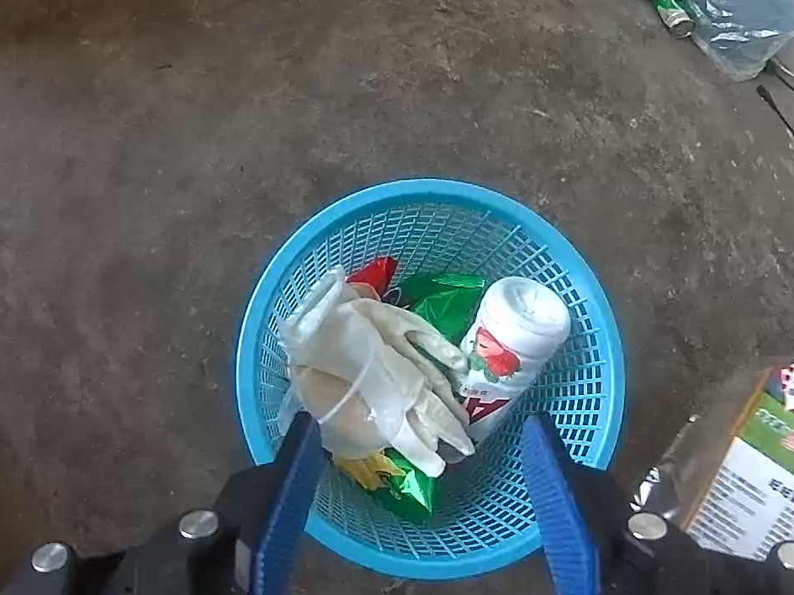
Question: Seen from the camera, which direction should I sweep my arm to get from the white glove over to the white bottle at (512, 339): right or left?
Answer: right

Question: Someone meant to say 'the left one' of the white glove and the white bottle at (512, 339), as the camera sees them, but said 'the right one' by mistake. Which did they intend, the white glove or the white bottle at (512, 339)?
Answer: the white glove

